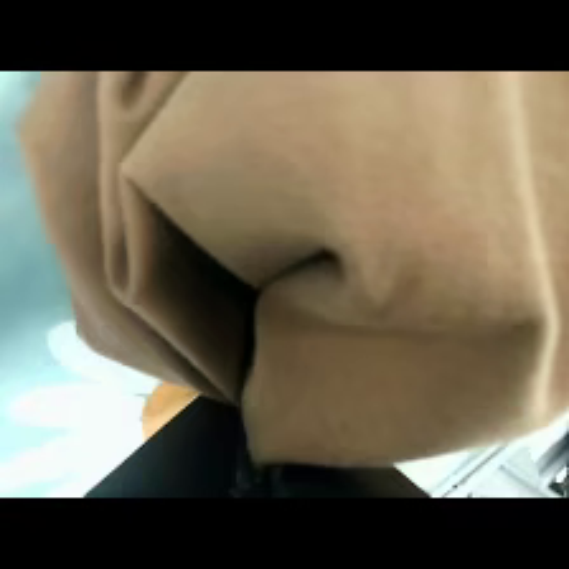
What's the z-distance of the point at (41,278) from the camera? 13.6 cm
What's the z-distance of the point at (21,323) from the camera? 13.8 cm
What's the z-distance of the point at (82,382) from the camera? 15.9 cm
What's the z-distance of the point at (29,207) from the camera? 12.5 cm
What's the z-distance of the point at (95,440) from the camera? 17.3 cm
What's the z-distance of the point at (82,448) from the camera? 17.1 cm
